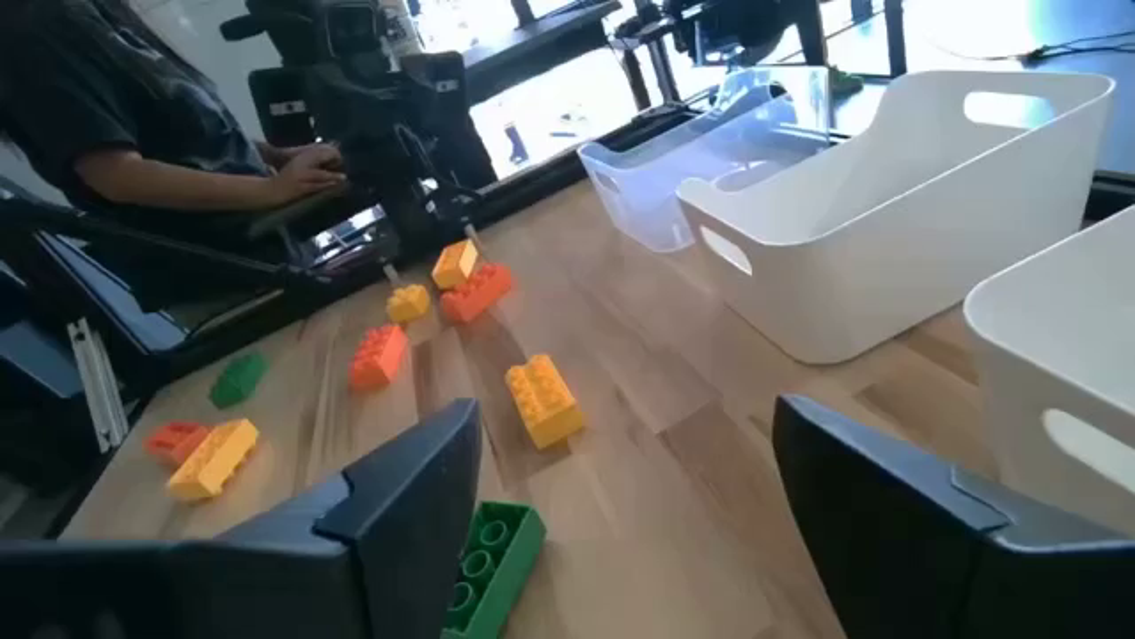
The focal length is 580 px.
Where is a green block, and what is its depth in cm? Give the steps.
Position in the image: (234, 387)
Edge pixels: (215, 405), (262, 357)
Size in the image = sqrt((262 - 215)**2 + (405 - 357)**2) = 67 px
Real size ~ 6.8 cm
Distance = focal length * real size / size in the image = 580 * 6.8 / 67 = 58.9 cm
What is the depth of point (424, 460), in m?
0.079
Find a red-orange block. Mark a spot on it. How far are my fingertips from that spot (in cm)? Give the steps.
Where the fingertips would meet: at (634, 418), depth ~ 10.9 cm
Red-orange block: at (474, 295), depth ~ 52.6 cm
Forward = object depth - fingertip depth = 52.6 - 10.9 = 41.7 cm
Right of the fingertips ~ -10.6 cm
Down from the fingertips ~ -4.1 cm
Straight-line distance = sqrt(forward**2 + right**2 + down**2) = sqrt(41.7**2 + (-10.6)**2 + (-4.1)**2) = 43.2 cm
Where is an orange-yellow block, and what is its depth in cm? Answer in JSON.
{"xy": [199, 480], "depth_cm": 42.0}
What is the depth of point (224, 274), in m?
0.679
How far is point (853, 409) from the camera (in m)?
0.284
